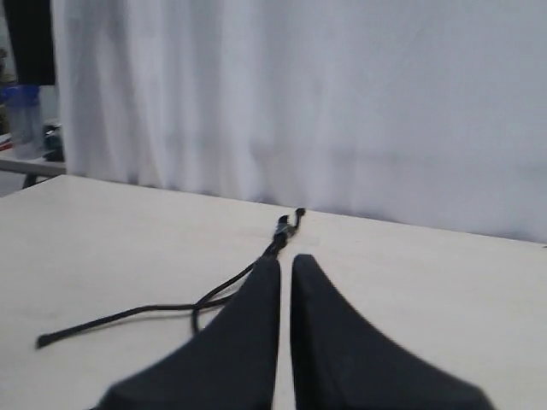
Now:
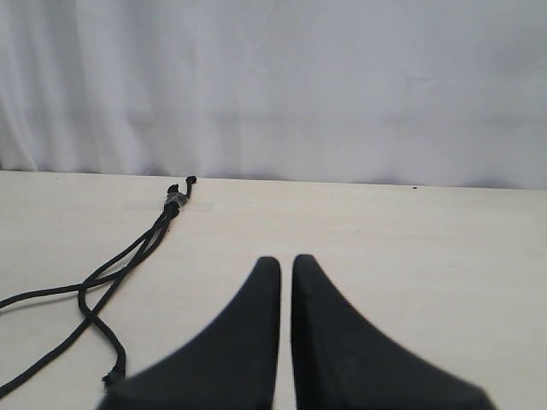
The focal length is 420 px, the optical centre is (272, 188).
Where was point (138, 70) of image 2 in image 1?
[264, 105]
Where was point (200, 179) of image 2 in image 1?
[309, 212]
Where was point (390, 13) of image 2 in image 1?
[535, 58]
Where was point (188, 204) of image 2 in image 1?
[296, 236]
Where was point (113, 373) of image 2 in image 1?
hidden
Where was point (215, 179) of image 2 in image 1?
[324, 214]
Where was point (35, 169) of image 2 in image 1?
[164, 187]
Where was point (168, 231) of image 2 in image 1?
[276, 262]
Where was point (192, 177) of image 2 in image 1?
[302, 209]
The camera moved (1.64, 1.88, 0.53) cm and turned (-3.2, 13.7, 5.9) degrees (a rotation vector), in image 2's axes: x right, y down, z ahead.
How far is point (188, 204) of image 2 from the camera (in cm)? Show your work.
Match in image 1: (296, 236)
Lens distortion: small
With the camera's turn undone = (296, 236) rotated by (3.2, -13.7, -5.9) degrees = (199, 215)
Disparity in x = 199 - 188 = 11 px
Pixels from centre = 199 - 272 = -73 px
Depth = (focal length × move right - pixels from centre × move ahead) / disparity = (420 × 1.64 - (-73) × 0.53) / 11 = (688.8 - (-38.69)) / 11 = 727.49 / 11 = 66.1 cm
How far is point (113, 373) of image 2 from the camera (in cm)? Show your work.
Match in image 1: hidden, so can't triangulate
Depth by eye ≈ 36.9 cm
